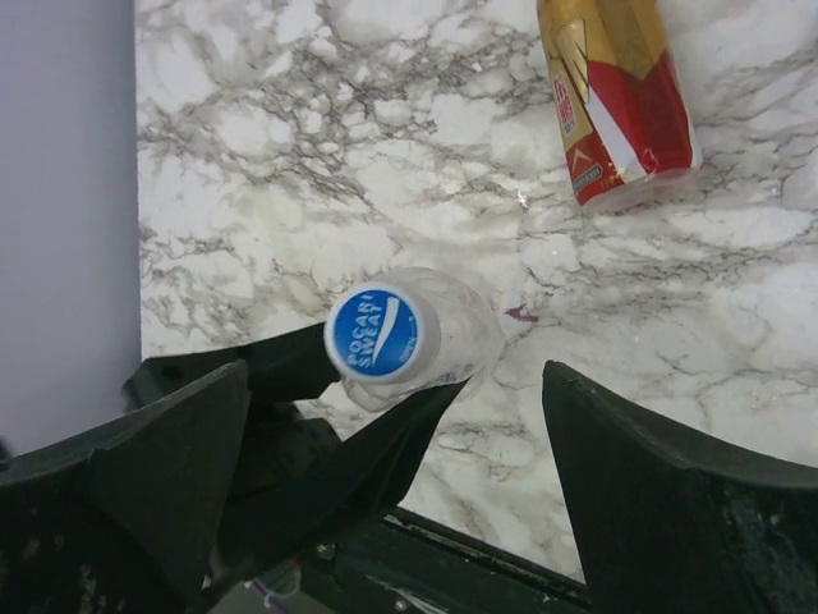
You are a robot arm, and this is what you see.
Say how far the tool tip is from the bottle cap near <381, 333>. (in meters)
0.017 meters.
